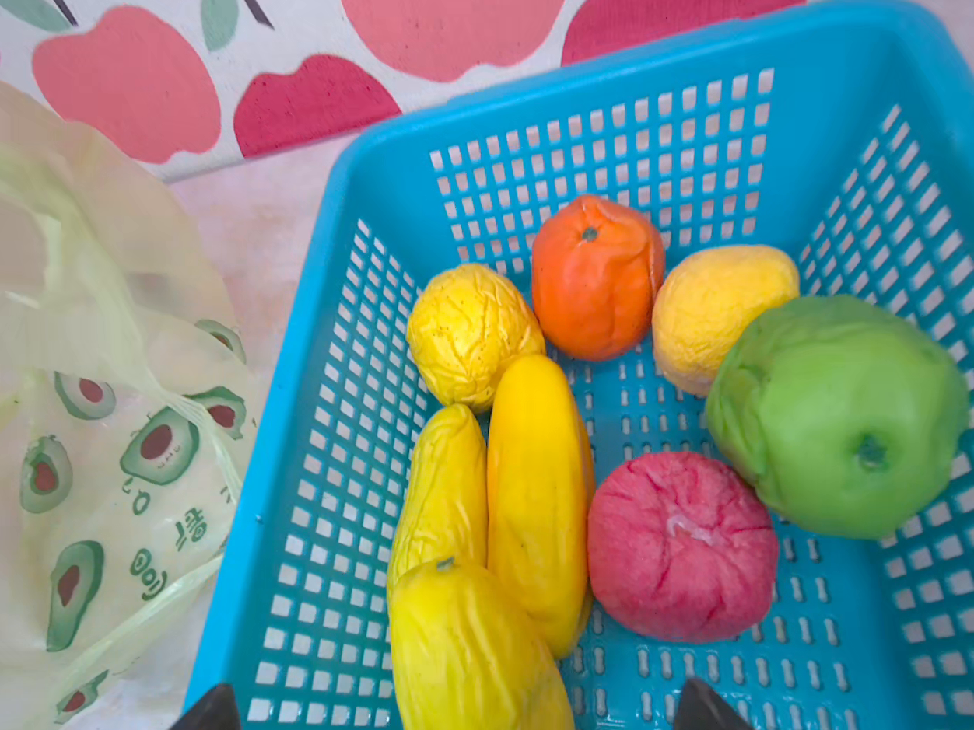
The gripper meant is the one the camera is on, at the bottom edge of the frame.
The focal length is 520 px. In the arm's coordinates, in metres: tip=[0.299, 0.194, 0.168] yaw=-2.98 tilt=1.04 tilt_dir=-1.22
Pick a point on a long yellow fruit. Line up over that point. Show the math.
Long yellow fruit: at (480, 691)
Spot straight below the gripper: (550, 727)
Gap right in the picture ≈ -0.020 m
Gap up in the picture ≈ 0.010 m
Picture right, in the arm's axes = (cos(yaw), sin(yaw)) = (cos(-2.98), sin(-2.98)) = (-0.987, -0.161)
Picture up, in the arm's axes = (-sin(yaw), cos(yaw)) = (0.161, -0.987)
Move = gap right × picture right + gap up × picture up = -0.020 × (-0.987, -0.161) + 0.010 × (0.161, -0.987) = (0.021, -0.007) m
New position = tip + move = (0.299, 0.194) + (0.021, -0.007) = (0.320, 0.187) m
Length of the move = √(0.021² + (-0.007)²) = 0.022 m
Lined up before the move (within 0.02 m)? 0.022 ≥ 0.02, so no
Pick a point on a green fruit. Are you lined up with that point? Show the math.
Green fruit: at (838, 406)
Spot straight below the gripper: (550, 727)
Gap right in the picture ≈ 0.100 m
Gap up in the picture ≈ 0.074 m
Picture right, in the arm's axes = (cos(yaw), sin(yaw)) = (cos(-2.98), sin(-2.98)) = (-0.987, -0.161)
Picture up, in the arm's axes = (-sin(yaw), cos(yaw)) = (0.161, -0.987)
Move = gap right × picture right + gap up × picture up = 0.100 × (-0.987, -0.161) + 0.074 × (0.161, -0.987) = (-0.087, -0.089) m
New position = tip + move = (0.299, 0.194) + (-0.087, -0.089) = (0.212, 0.105) m
Length of the move = √((-0.087)² + (-0.089)²) = 0.124 m
Lined up (within 0.02 m)? 0.124 ≥ 0.02, so no
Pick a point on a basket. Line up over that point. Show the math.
Basket: at (962, 672)
Spot straight below the gripper: (550, 727)
Gap right in the picture ≈ 0.132 m
Gap up in the picture ≈ 0.012 m
Picture right, in the arm's axes = (cos(yaw), sin(yaw)) = (cos(-2.98), sin(-2.98)) = (-0.987, -0.161)
Picture up, in the arm's axes = (-sin(yaw), cos(yaw)) = (0.161, -0.987)
Move = gap right × picture right + gap up × picture up = 0.132 × (-0.987, -0.161) + 0.012 × (0.161, -0.987) = (-0.128, -0.033) m
New position = tip + move = (0.299, 0.194) + (-0.128, -0.033) = (0.171, 0.161) m
Length of the move = √((-0.128)² + (-0.033)²) = 0.132 m
Lined up before the move (within 0.02 m)? 0.132 ≥ 0.02, so no
